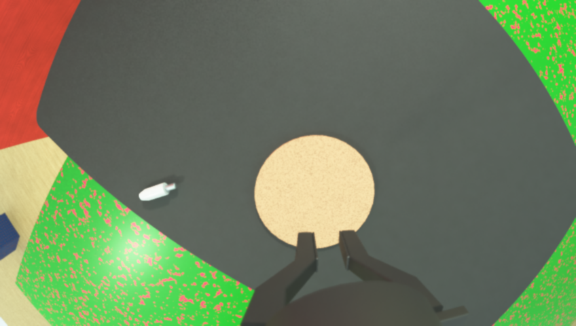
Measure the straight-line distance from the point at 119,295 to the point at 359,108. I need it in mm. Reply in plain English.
About 350 mm apart.
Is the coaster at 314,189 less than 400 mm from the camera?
yes
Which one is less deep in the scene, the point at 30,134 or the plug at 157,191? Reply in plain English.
Closer: the plug at 157,191
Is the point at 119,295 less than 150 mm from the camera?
no
